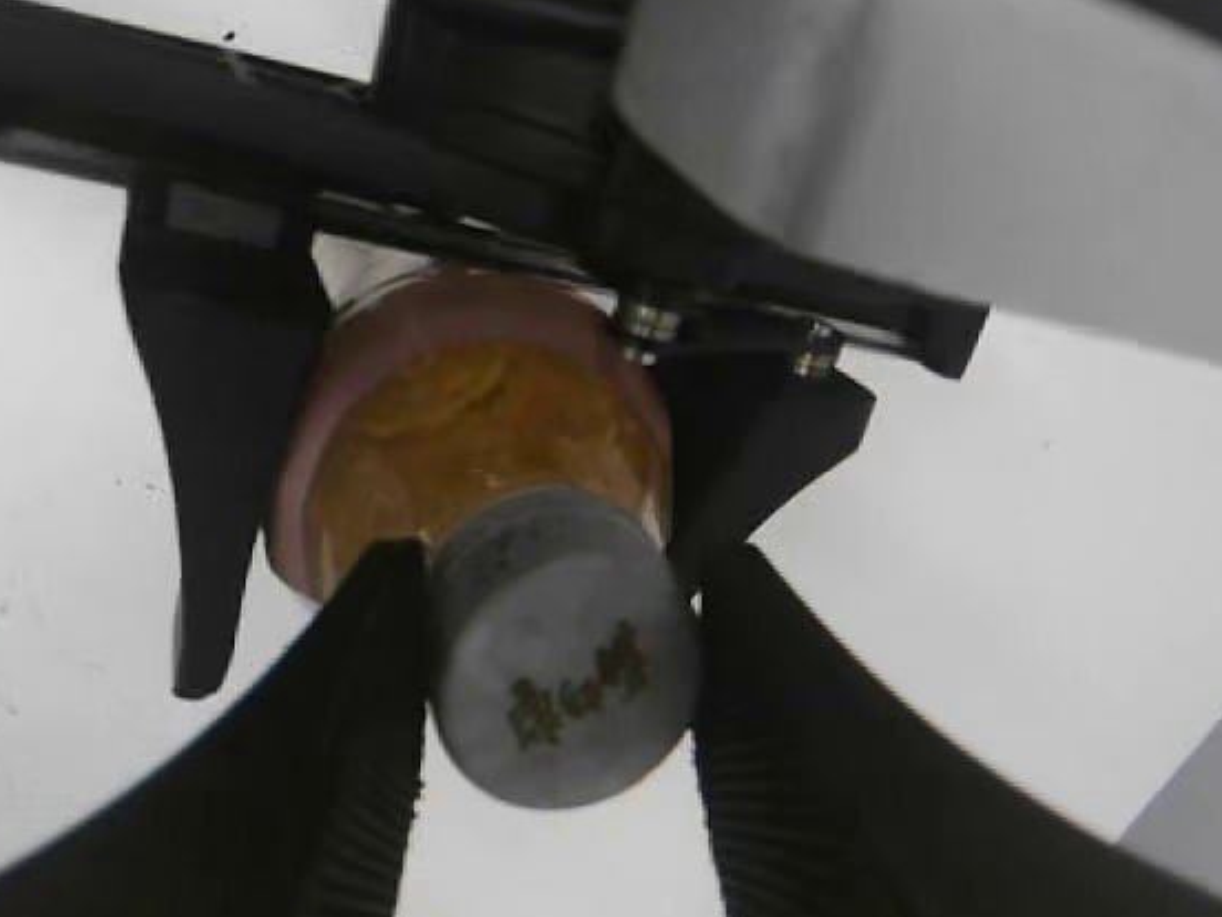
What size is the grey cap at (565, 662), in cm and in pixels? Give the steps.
True size ≈ 3.1 cm
Endpoints: (563, 488), (568, 804)
Size in the image = sqrt((568 - 563)^2 + (804 - 488)^2) = 316 px
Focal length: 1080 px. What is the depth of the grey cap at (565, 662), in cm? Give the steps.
Distance = focal length * true size / size in the image = 1080 * 3.1 / 316 = 10.6 cm
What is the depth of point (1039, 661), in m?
0.401
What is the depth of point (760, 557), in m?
0.112
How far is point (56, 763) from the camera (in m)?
0.316
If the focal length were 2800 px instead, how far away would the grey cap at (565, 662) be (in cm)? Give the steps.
Distance = focal length * true size / size in the image = 2800 * 3.1 / 316 = 27.5 cm
